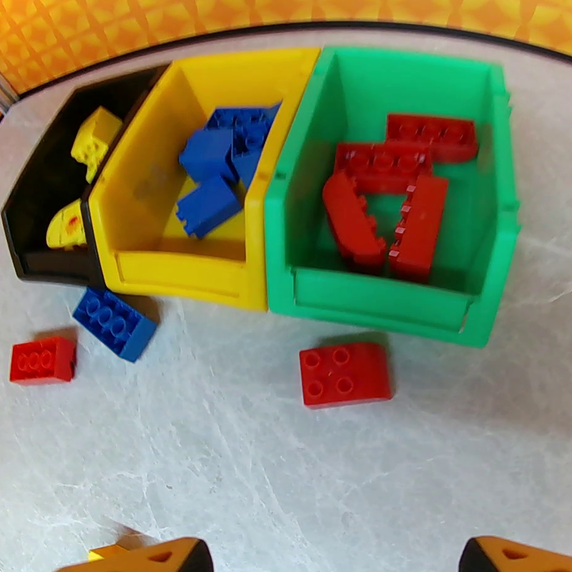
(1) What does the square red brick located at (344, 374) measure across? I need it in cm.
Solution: That'd be about 3.4 centimetres.
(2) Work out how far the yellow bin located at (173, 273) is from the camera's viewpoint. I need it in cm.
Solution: Around 23.6 centimetres.
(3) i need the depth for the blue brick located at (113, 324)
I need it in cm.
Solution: Depth: 25.6 centimetres.
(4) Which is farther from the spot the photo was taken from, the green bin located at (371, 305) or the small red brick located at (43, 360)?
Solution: Looks like the small red brick.
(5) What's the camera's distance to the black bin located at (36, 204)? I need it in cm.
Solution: I'd say 27.3 centimetres.
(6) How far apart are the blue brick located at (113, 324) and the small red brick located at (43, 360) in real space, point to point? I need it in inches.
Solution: Close to 3.0 inches.
